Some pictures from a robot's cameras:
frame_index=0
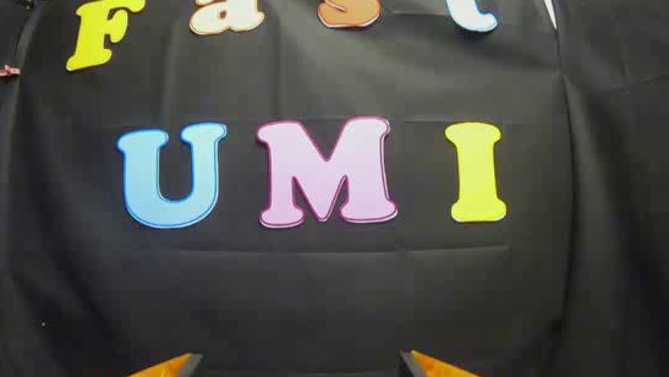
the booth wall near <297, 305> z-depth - 97 cm
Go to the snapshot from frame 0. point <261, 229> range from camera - 102 cm
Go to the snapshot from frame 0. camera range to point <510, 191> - 107 cm
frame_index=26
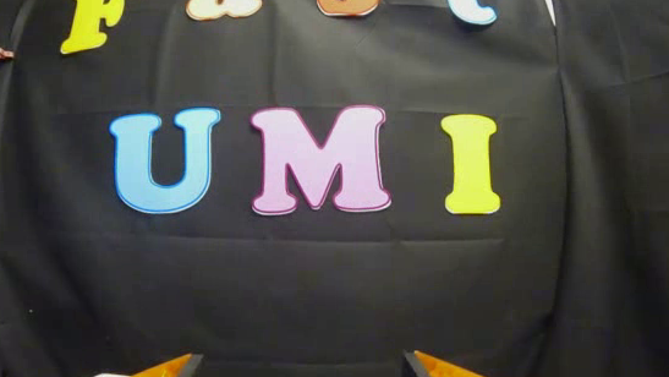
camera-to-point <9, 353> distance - 87 cm
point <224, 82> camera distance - 111 cm
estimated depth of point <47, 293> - 93 cm
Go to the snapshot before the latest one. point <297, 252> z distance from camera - 101 cm
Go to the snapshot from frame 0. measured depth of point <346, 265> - 100 cm
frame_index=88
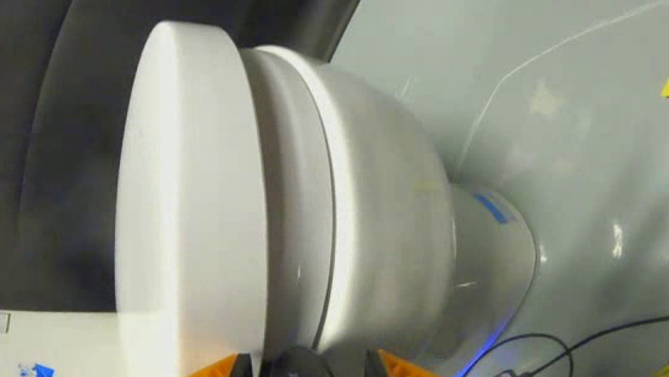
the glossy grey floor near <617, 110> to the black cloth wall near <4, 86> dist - 96 cm
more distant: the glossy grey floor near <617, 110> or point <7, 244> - point <7, 244>
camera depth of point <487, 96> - 48 cm
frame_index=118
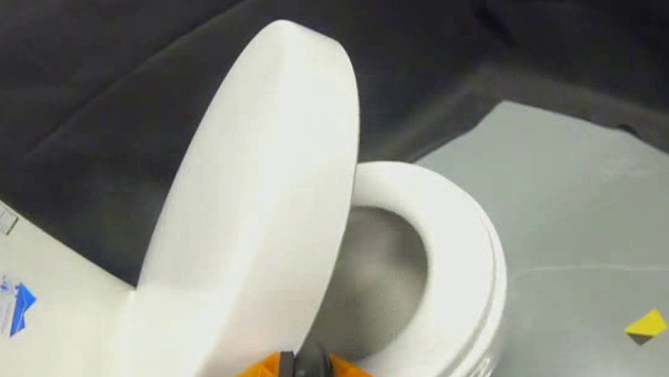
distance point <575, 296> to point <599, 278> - 5 cm
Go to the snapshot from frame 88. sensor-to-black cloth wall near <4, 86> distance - 55 cm
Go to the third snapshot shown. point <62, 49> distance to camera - 59 cm
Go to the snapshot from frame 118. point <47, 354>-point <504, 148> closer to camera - point <47, 354>
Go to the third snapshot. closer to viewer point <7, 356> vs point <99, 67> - point <7, 356>
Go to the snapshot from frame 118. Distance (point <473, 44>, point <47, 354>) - 107 cm
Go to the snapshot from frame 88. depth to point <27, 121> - 61 cm
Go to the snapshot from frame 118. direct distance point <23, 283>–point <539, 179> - 84 cm
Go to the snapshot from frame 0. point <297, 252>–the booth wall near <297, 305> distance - 16 cm
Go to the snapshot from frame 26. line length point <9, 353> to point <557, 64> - 214 cm
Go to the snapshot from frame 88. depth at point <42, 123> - 63 cm
